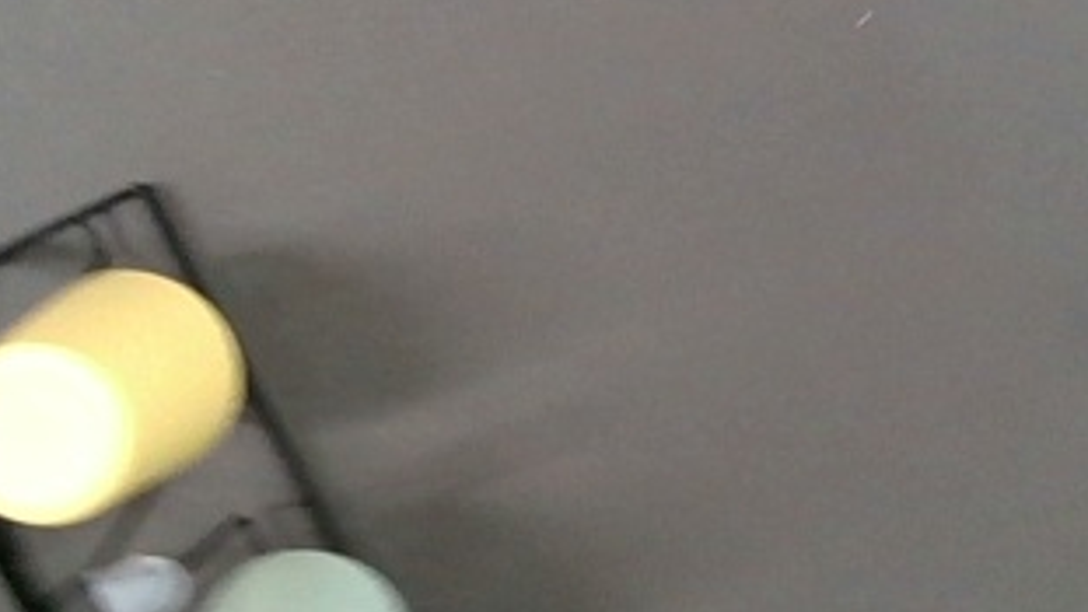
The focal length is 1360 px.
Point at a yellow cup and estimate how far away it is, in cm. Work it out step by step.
Pixel: (110, 386)
Edge pixels: (35, 310), (142, 487)
Size in the image = sqrt((142 - 35)^2 + (487 - 310)^2) = 207 px
Physical size: about 6.6 cm
Distance from the camera = focal length * physical size / size in the image = 1360 * 6.6 / 207 = 43.4 cm
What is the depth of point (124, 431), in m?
0.41
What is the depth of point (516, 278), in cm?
56.3
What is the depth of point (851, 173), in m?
0.56
